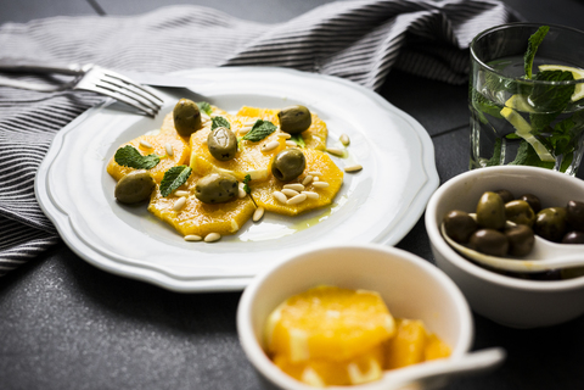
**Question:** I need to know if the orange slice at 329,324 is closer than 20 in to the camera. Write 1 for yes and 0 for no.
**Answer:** 1

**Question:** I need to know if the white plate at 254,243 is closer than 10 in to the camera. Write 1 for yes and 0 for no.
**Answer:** 0

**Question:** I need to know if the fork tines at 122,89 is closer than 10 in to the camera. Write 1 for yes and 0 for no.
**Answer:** 0

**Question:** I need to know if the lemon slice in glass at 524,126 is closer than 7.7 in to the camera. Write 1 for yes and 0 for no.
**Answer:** 0

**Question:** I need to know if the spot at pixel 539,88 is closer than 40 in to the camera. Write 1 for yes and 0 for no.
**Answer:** 1

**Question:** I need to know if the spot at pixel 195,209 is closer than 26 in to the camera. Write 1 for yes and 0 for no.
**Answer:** 1

